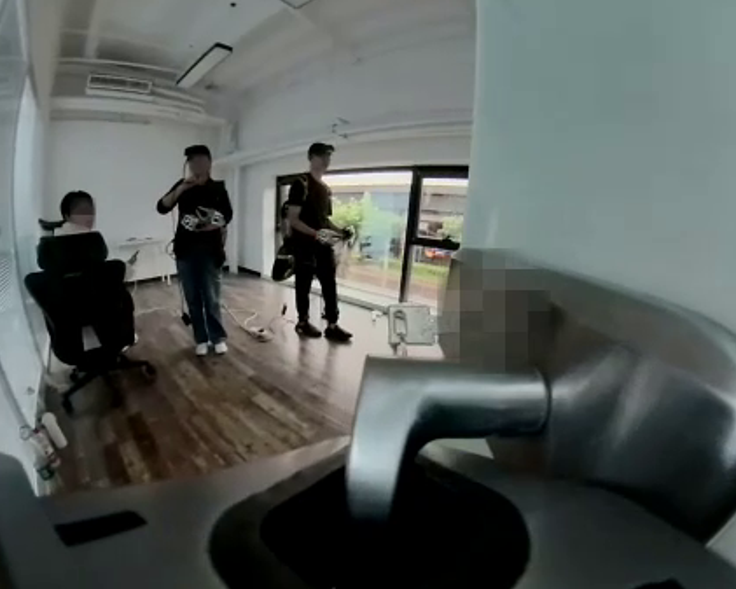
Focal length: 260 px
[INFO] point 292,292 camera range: 3.89 meters
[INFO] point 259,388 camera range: 1.62 meters
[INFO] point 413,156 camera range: 2.84 meters
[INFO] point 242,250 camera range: 4.94 meters
